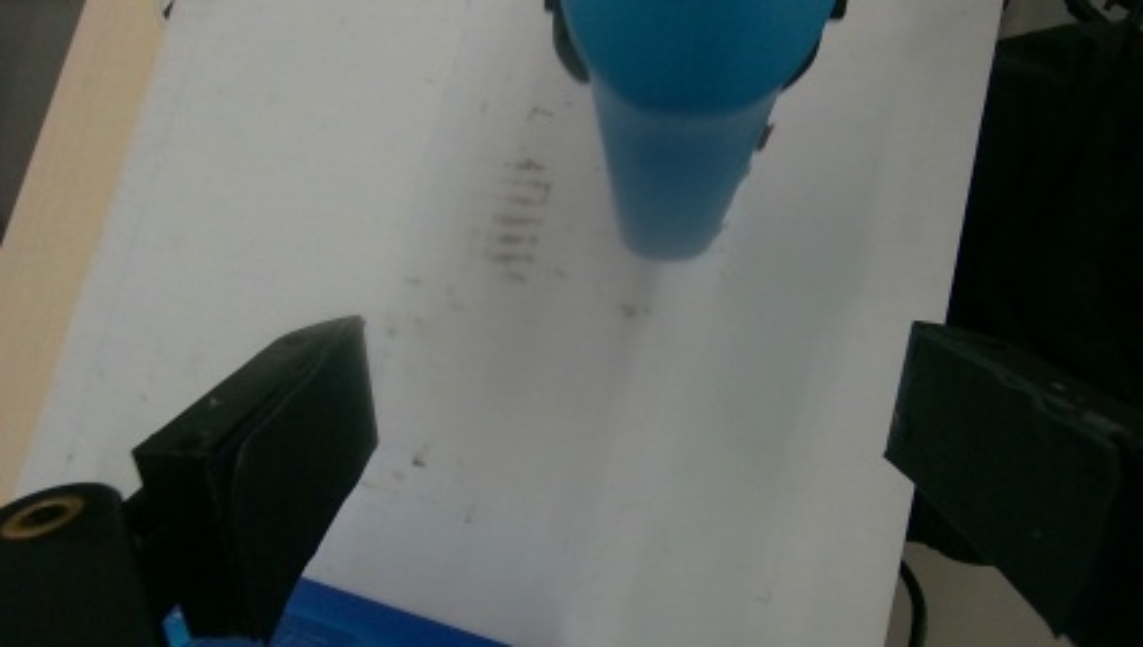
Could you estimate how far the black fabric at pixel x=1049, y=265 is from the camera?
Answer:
39.3 centimeters.
